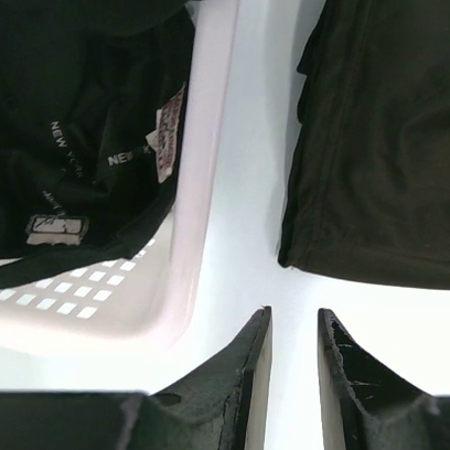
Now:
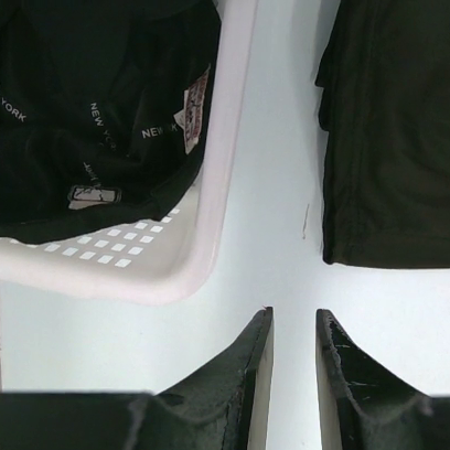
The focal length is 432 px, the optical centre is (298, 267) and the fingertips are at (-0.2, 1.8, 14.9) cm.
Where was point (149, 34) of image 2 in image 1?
[113, 49]
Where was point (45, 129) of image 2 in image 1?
out of view
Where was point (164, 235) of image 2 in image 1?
[136, 273]
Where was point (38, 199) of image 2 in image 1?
out of view
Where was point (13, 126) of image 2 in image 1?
out of view
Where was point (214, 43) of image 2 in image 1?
[188, 53]
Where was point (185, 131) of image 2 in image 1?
[158, 157]
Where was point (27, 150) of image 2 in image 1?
out of view
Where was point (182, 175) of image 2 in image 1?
[153, 212]
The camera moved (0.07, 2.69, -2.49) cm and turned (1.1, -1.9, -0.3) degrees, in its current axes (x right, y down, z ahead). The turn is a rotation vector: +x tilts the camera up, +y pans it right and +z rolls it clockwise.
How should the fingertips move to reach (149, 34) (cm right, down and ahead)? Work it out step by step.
Match in image 1: (113, 49)
Lens distortion: small
Without the rotation = (113, 49) rotated by (-1.1, 1.9, 0.3) degrees = (132, 61)
Parallax in y = 61 - 34 = 27 px
Pixels from centre = 61 - 267 = -206 px
Depth = (focal length · move down - pixels from centre · move ahead) / parallax = (432 · 2.69 - (-206) · (-2.49)) / 27 = (1162.08 - 512.94) / 27 = 649.14 / 27 = 24.0 cm
Right of the camera ≈ -8.4 cm
Down from the camera ≈ -13.1 cm
Offset = (right, down, depth) - fingertips = (-8.4, -13.1, 24.0) - (-0.2, 1.8, 14.9) = (-8.2, -14.9, 9.1) cm
Between the fingers? no
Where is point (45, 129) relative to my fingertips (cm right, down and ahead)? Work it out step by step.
Match in image 1: out of view, so can't triangulate
Depth ≈ 27.8 cm
Right of the camera ≈ -16.4 cm
Down from the camera ≈ -9.0 cm
Offset = (right, down, depth) - fingertips = (-16.4, -9.0, 27.8) - (-0.2, 1.8, 14.9) = (-16.2, -10.8, 12.9) cm
Between the fingers? no
